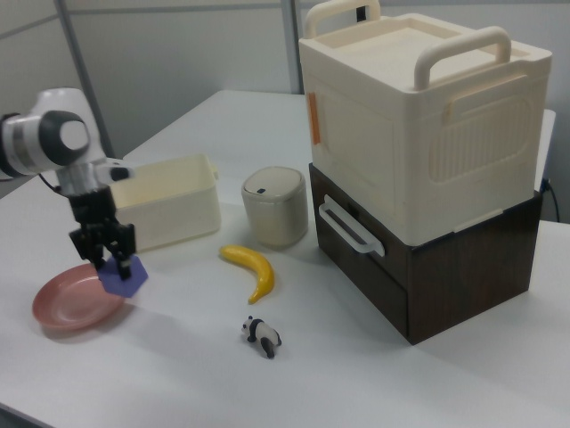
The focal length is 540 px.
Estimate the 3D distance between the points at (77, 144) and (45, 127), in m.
0.059
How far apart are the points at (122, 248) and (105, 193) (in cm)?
10.4
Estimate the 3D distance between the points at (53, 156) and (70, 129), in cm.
5.3
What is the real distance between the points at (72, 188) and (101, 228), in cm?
9.1
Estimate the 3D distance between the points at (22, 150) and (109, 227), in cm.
20.9
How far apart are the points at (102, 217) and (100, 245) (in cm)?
7.2
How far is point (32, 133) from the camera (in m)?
0.824
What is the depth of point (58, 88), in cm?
90.4
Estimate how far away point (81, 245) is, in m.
1.023
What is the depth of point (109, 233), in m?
0.980
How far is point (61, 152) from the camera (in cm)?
84.6
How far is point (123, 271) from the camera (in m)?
1.002
